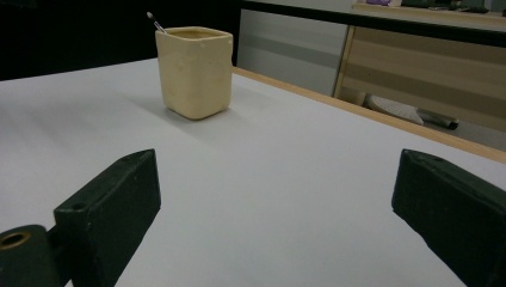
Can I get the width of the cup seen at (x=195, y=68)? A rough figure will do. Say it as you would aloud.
Ten centimetres.
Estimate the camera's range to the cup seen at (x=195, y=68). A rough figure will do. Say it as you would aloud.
Thirty-two centimetres.
